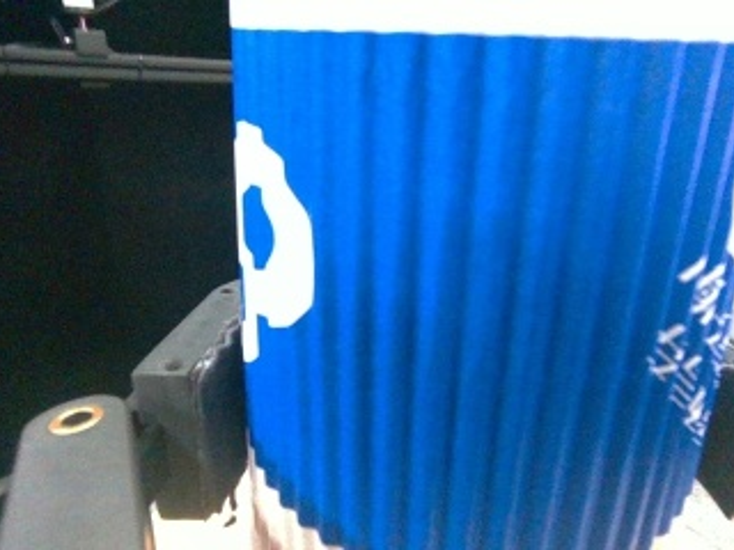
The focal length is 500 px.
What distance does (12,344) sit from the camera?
954 millimetres

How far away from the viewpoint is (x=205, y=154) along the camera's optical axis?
3.369ft

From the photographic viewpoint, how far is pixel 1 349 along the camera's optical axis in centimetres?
94.7

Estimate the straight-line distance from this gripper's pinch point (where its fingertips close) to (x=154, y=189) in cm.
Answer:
100.2

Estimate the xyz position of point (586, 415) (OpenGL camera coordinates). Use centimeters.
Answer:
(2.5, -1.6, -5.4)

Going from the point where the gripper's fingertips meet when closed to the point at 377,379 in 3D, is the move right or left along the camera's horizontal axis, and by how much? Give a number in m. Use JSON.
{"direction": "left", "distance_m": 0.017}

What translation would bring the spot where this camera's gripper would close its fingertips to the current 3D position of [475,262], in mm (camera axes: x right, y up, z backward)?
(-8, 8, 62)

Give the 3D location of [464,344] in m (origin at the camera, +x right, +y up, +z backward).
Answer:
(0.010, -0.007, -0.052)

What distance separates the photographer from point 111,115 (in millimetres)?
919

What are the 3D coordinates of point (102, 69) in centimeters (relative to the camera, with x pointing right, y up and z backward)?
(-44.1, 34.5, -87.1)

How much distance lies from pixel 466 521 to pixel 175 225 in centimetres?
107.1

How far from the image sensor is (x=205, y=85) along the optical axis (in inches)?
38.53

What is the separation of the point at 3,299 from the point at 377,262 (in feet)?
3.56

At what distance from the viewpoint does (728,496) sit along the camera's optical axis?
69mm

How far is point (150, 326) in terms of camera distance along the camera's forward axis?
42.66 inches

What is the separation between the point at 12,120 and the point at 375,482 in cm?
101.3

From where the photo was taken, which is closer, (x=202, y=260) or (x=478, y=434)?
(x=478, y=434)

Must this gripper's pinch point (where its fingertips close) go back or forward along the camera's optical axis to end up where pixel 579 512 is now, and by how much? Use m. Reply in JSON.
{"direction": "back", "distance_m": 0.053}

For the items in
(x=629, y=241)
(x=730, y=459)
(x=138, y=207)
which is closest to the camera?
(x=629, y=241)

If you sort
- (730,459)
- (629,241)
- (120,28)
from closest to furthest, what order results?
(629,241), (730,459), (120,28)

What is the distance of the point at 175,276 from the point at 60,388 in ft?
0.98

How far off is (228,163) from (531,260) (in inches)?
42.33

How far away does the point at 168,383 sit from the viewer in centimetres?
6.8

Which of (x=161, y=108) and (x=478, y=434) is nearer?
(x=478, y=434)

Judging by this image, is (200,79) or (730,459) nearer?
(730,459)

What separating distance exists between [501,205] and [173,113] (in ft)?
3.40

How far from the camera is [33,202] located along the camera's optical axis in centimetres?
90.7
